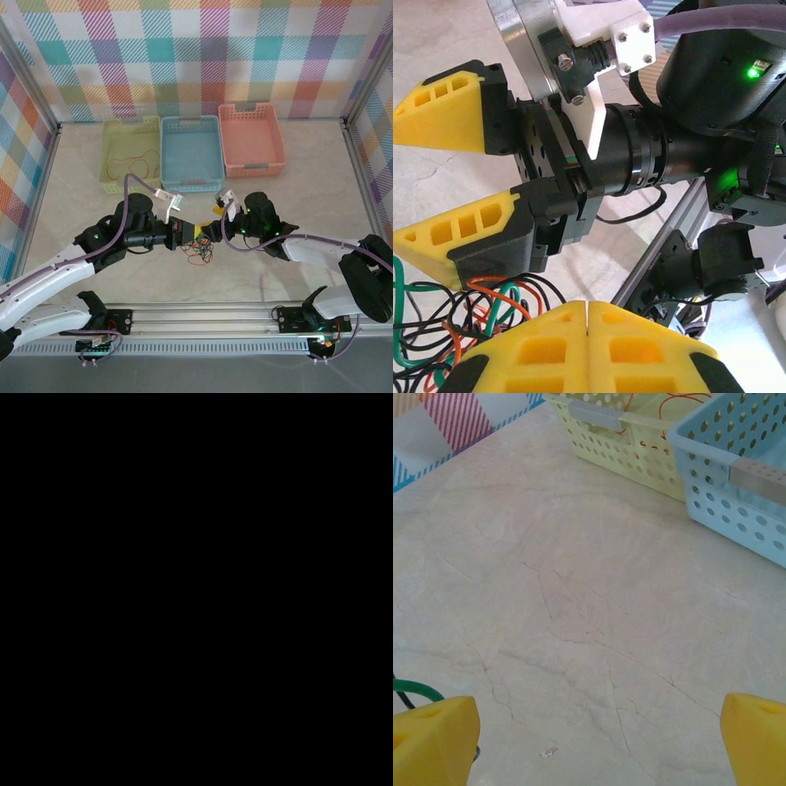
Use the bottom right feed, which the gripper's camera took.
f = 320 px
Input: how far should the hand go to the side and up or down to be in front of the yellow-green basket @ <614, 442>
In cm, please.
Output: 1.8 cm right / 6.4 cm up.
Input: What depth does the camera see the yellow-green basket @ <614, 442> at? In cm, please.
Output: 31.8 cm.
